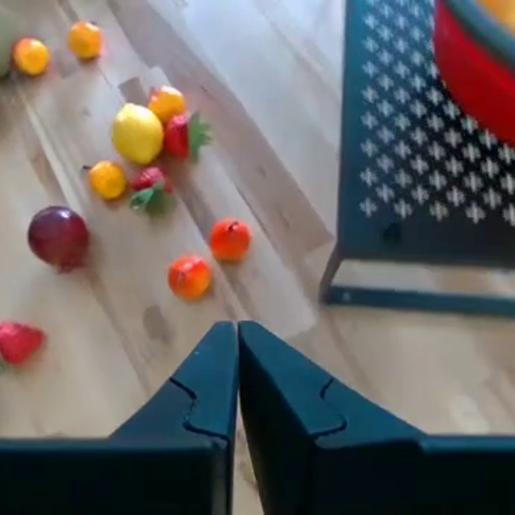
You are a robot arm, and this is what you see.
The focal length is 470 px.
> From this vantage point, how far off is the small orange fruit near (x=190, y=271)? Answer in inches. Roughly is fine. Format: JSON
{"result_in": 13}
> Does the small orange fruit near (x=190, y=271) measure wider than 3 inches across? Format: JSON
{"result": false}
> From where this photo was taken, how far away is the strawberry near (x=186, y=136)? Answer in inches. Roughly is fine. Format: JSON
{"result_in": 15}
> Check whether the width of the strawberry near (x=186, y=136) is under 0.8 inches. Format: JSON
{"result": false}
